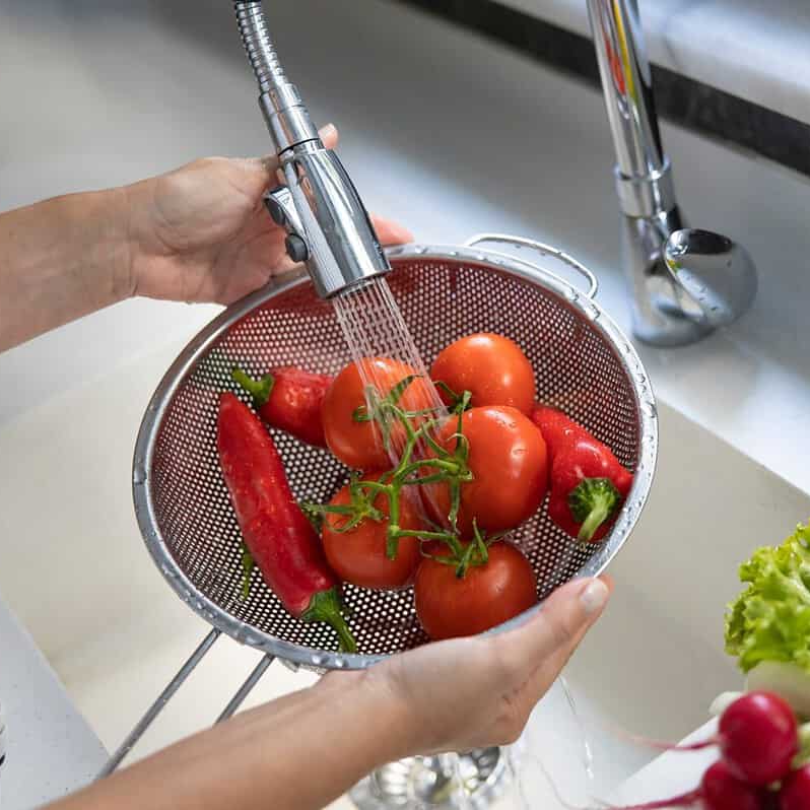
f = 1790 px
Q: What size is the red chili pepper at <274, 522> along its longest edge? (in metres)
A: 0.142 m
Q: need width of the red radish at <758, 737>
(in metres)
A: 0.034 m
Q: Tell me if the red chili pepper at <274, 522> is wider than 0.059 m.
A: no
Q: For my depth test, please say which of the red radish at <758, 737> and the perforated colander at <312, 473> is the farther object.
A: the perforated colander
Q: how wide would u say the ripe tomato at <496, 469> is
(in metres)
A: 0.060 m
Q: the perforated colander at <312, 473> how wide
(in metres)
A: 0.268 m
